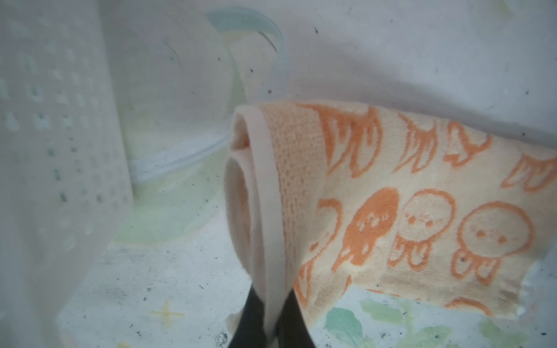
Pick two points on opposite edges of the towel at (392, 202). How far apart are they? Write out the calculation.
Real size: about 14.3 cm
Endpoints: (386, 108), (398, 296)
Size in the image = sqrt((398 - 386)^2 + (296 - 108)^2) = 188 px
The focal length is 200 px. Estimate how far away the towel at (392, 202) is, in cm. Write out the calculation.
Distance = focal length * real size / size in the image = 200 * 14.3 / 188 = 15.2 cm
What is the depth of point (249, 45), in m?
0.14
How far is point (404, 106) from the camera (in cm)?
14.9
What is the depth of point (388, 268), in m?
0.15
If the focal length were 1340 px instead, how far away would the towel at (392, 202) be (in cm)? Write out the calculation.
Distance = focal length * real size / size in the image = 1340 * 14.3 / 188 = 101.9 cm
